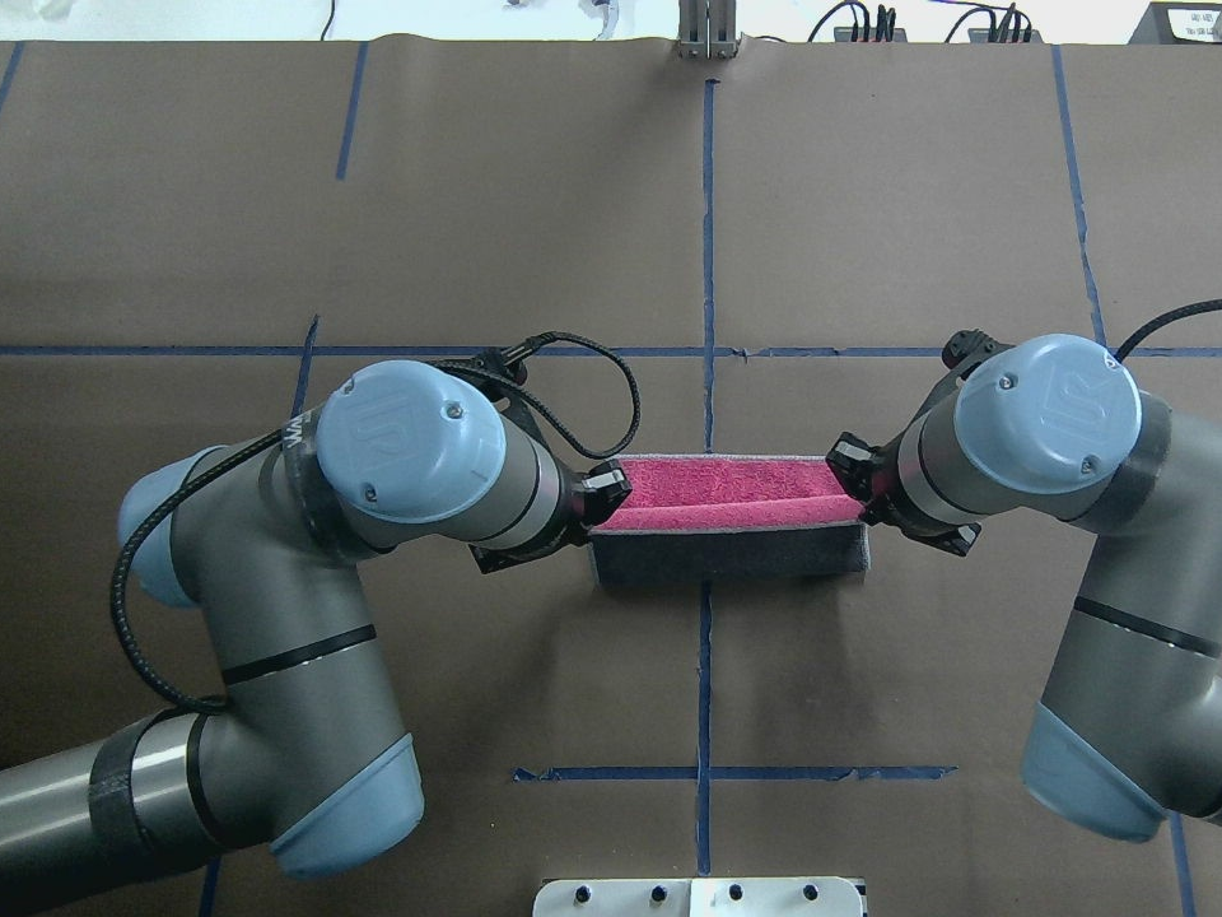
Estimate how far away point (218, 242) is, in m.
0.94
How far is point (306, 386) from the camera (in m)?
0.88
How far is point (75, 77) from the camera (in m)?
1.02
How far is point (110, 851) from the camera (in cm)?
42.3
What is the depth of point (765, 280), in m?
0.93
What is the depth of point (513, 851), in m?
0.73
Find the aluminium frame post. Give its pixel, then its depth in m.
(705, 28), 0.992 m
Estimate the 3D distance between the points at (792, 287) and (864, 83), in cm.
28.2
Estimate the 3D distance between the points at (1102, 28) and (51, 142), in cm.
128.5
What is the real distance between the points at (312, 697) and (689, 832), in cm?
40.0
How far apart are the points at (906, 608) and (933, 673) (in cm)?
6.1
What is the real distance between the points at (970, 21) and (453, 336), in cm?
79.7
